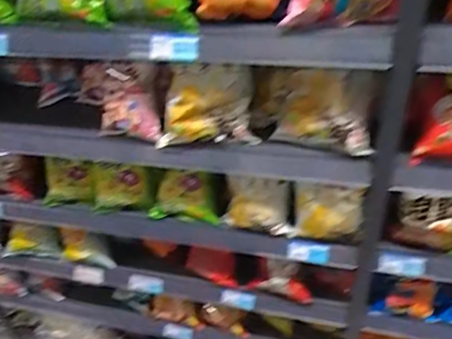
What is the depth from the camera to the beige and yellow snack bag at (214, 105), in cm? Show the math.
Edges: (156, 141), (261, 140)
Physical size across the line of sight ≈ 18.7 cm
Size in pixels = √((261 − 156)² + (141 − 140)²) = 105 px
Focal length ≈ 440 px
Depth = focal length × physical size ÷ size in pixels = 440 × 18.7 ÷ 105 = 78.4 cm
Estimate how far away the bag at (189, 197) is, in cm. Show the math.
Edges: (148, 211), (217, 210)
Physical size across the line of sight ≈ 15.3 cm
Size in pixels = √((217 − 148)² + (211 − 210)²) = 69 px
Depth = focal length × physical size ÷ size in pixels = 440 × 15.3 ÷ 69 = 97.6 cm
